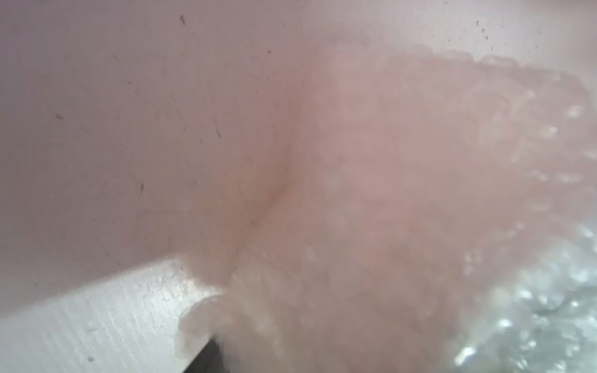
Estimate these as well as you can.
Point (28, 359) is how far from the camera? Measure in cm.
About 11.1 centimeters.
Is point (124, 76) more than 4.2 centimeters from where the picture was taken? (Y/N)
Y.
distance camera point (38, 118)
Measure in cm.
Somewhere near 9.5 centimeters.
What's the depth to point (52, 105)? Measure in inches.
Its depth is about 3.7 inches.
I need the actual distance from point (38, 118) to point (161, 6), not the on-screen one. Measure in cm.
~5.0 centimeters
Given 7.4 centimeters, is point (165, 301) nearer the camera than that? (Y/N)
N.
